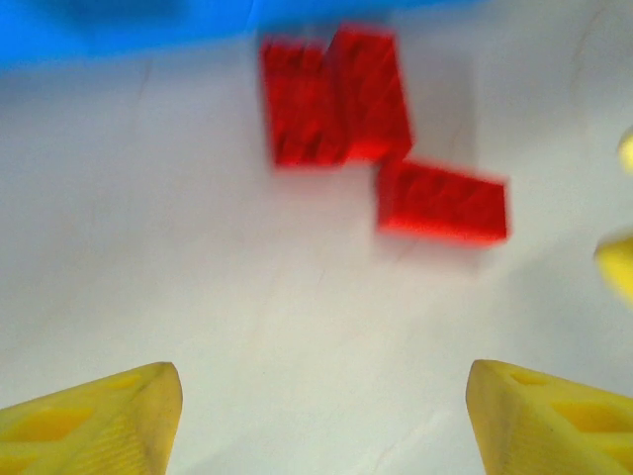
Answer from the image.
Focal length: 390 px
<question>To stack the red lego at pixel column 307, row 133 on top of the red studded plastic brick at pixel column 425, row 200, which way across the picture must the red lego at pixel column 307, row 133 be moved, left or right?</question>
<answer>Right.</answer>
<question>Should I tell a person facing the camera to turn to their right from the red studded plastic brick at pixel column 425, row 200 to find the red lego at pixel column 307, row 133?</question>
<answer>Yes.</answer>
